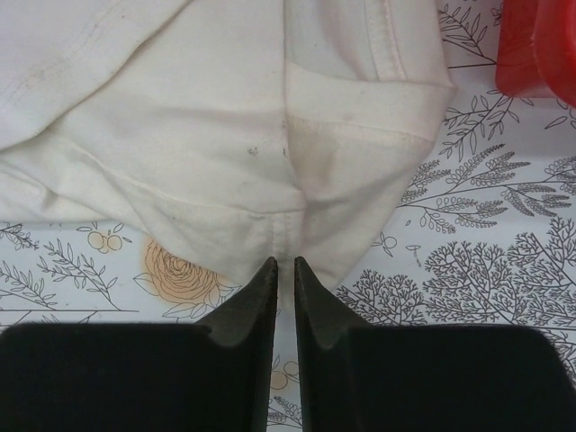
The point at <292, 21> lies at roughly 5.9 inches from the camera.
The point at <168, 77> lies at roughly 6.1 inches from the camera.
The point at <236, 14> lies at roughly 5.9 inches from the camera.
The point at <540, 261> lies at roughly 6.3 inches from the camera.
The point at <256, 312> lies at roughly 3.4 inches from the camera.
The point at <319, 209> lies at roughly 6.1 inches from the camera.
